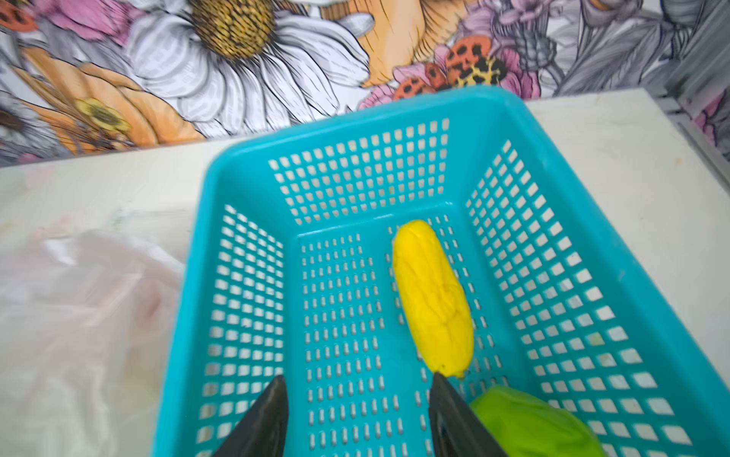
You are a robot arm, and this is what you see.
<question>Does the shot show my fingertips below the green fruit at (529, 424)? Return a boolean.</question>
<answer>False.</answer>
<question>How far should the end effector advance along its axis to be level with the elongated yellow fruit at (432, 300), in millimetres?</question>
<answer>93 millimetres ahead.</answer>
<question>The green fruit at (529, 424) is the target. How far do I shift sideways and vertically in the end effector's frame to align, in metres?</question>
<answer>Move the gripper 0.096 metres right and 0.064 metres down.</answer>
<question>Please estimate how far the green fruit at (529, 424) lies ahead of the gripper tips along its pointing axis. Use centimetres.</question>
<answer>2.4 centimetres or so.</answer>
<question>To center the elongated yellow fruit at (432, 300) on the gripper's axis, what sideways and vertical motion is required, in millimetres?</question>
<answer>You'd move 56 millimetres right and 39 millimetres down.</answer>
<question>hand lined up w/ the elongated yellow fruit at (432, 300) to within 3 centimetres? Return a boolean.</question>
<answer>False</answer>
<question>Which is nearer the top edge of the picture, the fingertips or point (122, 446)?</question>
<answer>The fingertips are nearer the top of the picture than point (122, 446).</answer>
